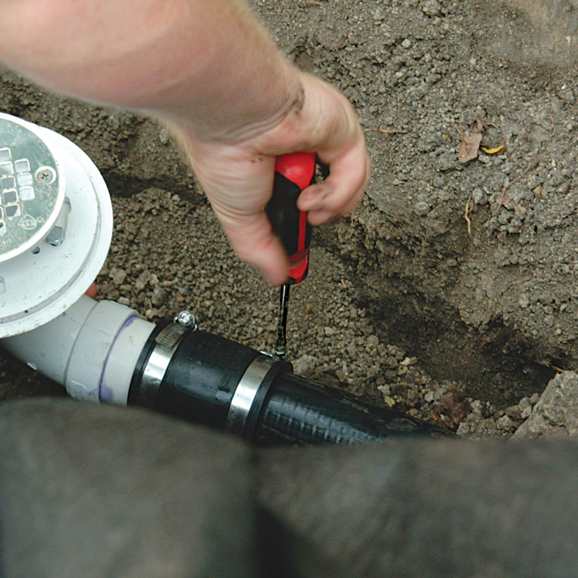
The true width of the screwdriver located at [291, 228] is three centimetres.
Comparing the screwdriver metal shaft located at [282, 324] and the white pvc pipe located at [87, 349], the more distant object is the screwdriver metal shaft.
